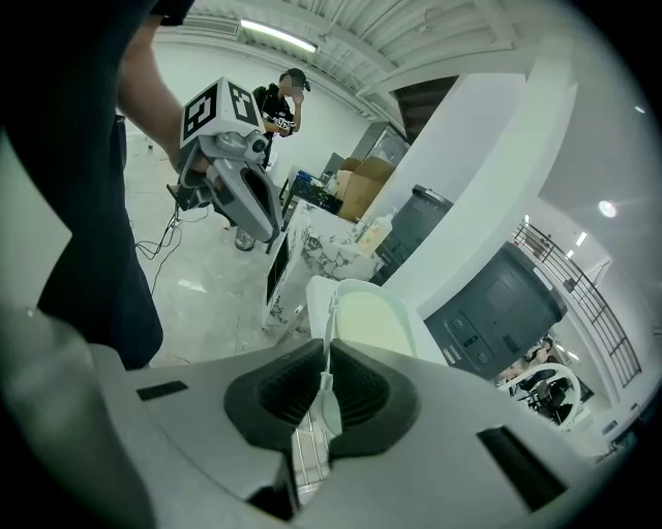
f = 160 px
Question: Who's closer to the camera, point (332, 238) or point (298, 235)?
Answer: Point (298, 235)

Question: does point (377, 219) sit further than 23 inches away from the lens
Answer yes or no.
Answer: Yes

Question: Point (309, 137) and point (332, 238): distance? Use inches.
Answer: 127.9 inches

